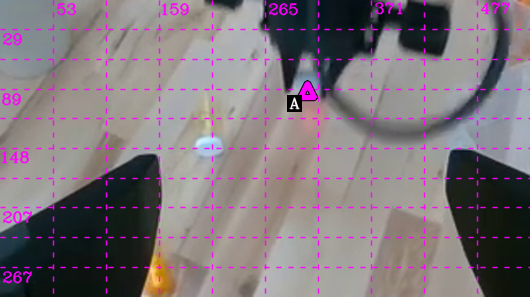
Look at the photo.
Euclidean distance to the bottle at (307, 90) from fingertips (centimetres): 35.7
